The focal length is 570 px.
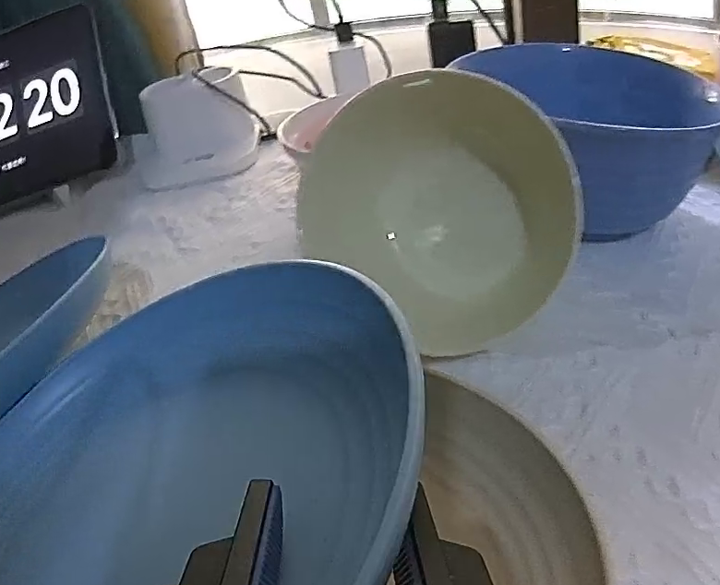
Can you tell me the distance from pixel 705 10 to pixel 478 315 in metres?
2.249

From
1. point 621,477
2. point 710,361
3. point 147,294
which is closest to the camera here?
point 621,477

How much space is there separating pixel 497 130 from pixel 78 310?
19.5 centimetres

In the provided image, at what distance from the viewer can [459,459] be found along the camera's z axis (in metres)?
0.192

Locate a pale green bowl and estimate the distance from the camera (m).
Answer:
(437,225), 0.279 m

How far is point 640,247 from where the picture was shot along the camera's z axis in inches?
11.39

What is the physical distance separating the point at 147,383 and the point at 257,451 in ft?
0.220

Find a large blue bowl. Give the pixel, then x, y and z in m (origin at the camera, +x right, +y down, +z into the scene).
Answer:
(607,132), at (0.105, -0.070, 0.219)

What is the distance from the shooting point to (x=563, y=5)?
1.655ft

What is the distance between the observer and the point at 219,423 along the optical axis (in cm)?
16.7

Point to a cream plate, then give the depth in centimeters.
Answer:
(514,481), 17.7 centimeters

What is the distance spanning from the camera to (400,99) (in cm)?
23.5

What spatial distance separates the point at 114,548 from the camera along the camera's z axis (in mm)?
145

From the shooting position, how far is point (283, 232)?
35.8cm

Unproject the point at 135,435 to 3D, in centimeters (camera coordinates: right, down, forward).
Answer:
(-7.8, 4.9, 18.1)

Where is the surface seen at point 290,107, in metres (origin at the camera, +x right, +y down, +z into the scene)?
(-0.067, -0.183, 0.538)

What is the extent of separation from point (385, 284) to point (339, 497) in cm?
14.9

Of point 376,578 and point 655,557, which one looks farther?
point 655,557

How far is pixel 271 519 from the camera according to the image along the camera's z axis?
0.334 feet

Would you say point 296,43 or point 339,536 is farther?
point 296,43
